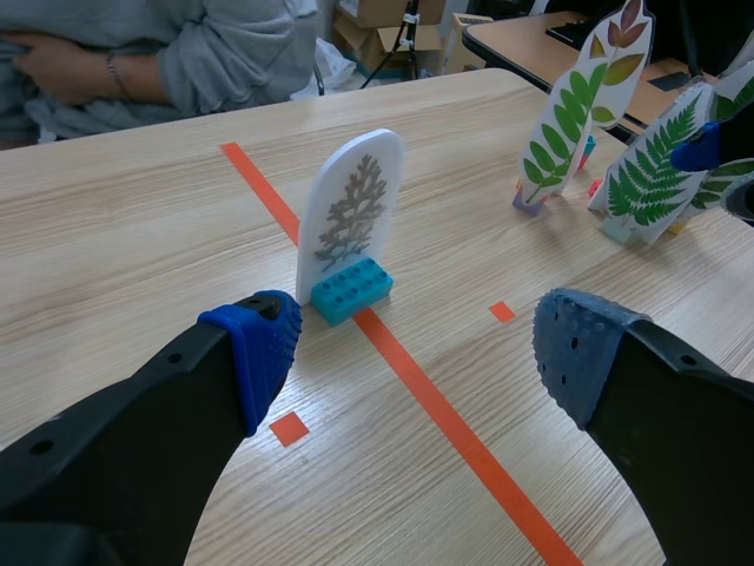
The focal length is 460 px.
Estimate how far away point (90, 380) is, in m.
0.315
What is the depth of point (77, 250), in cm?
38.5
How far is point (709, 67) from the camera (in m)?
1.036
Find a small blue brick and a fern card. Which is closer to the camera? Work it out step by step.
Small blue brick: at (359, 285), depth ≈ 38.8 cm
Fern card: at (344, 230), depth ≈ 35.1 cm
Compare the depths: 35.1 < 38.8
Closer: fern card
